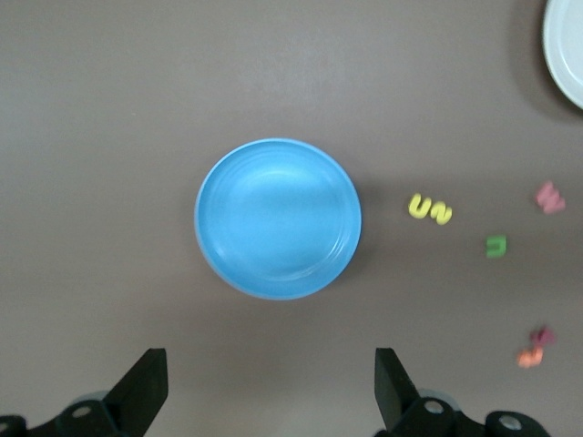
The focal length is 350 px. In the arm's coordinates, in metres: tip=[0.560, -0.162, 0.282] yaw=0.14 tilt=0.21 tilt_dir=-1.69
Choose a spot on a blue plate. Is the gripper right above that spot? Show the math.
Blue plate: pixel (278, 207)
Where the gripper would land: (297, 207)
Error right in the image: about -0.023 m
Error up in the image: about 0.001 m
Image right, in the arm's axes = (cos(yaw), sin(yaw)) = (cos(0.14), sin(0.14)) = (0.990, 0.140)
Image up, in the arm's axes = (-sin(yaw), cos(yaw)) = (-0.140, 0.990)
Move = error right * image right + error up * image up = -0.023 * (0.990, 0.140) + 0.001 * (-0.140, 0.990) = (-0.023, -0.002) m
Target = tip + move = (0.560, -0.162) + (-0.023, -0.002) = (0.537, -0.164) m
Distance to move = sqrt((-0.023)^2 + (-0.002)^2) = 0.023 m
Lined up (within 0.02 m)? 0.023 >= 0.02, so no
